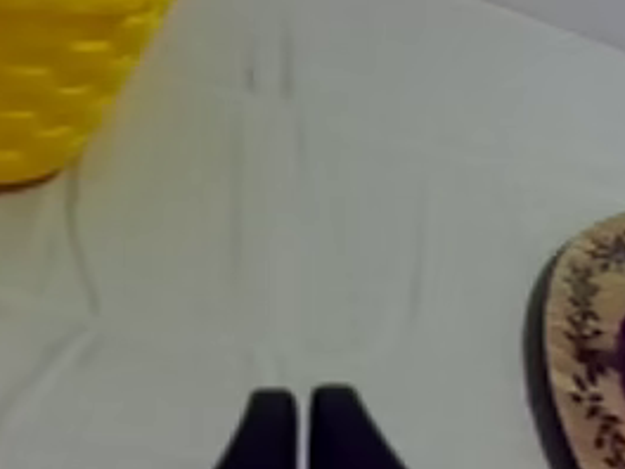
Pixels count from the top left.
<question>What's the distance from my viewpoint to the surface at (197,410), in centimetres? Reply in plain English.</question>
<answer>About 34.5 cm from the camera.</answer>
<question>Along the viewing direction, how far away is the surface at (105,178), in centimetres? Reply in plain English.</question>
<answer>About 42.5 cm from the camera.</answer>
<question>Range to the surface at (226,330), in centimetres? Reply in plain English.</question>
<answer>Roughly 38.1 cm from the viewpoint.</answer>
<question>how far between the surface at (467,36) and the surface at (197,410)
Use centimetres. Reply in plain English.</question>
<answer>About 40.6 cm apart.</answer>
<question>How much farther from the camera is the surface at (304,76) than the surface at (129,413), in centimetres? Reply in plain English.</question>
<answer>Around 20.9 cm deeper.</answer>
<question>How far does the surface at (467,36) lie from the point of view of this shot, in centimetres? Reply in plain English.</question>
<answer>Its depth is about 65.4 cm.</answer>
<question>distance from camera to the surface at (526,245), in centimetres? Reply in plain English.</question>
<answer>I'd estimate 49.4 cm.</answer>
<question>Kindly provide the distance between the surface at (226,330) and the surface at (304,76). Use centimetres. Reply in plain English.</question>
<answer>~21.2 cm</answer>
